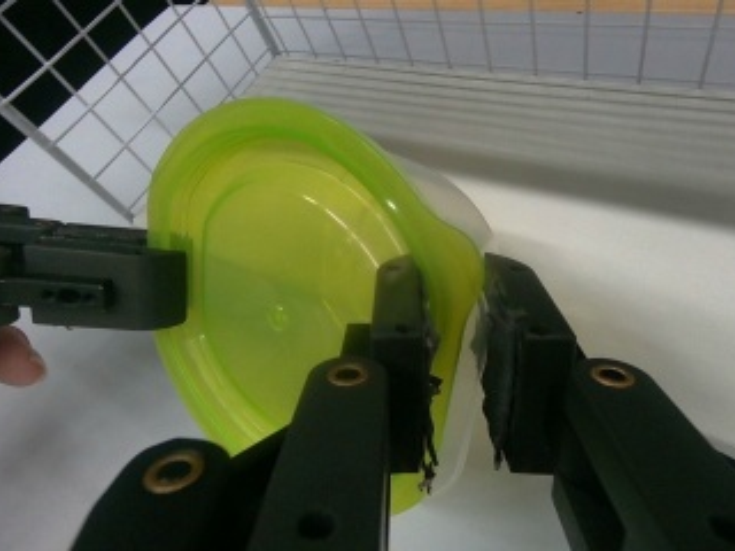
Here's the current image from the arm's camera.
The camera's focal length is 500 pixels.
The distance between the lens and the spot at 76,187 is 367 mm.
Taking depth into account, the spot at 180,375 and the spot at 343,132 are 105 mm apart.
Relative to the camera, the spot at 180,375 sits at a depth of 168 mm.
The camera sees the spot at 24,458 at a depth of 246 mm.
The depth of the spot at 485,480 exceeds that of the spot at 343,132 by 66 mm.
In terms of distance to the camera, between the spot at 449,246 and the spot at 380,331 the larger belongs to the spot at 449,246.
The 3D distance between the spot at 76,187 and the spot at 24,458 comes to 197 mm.
